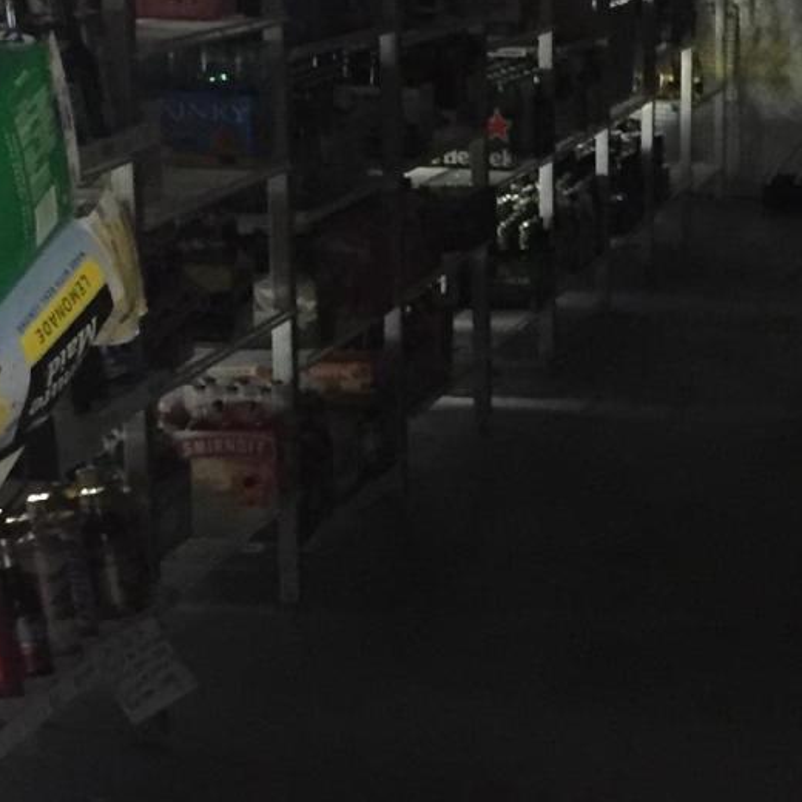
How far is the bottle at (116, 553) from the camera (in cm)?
393.0
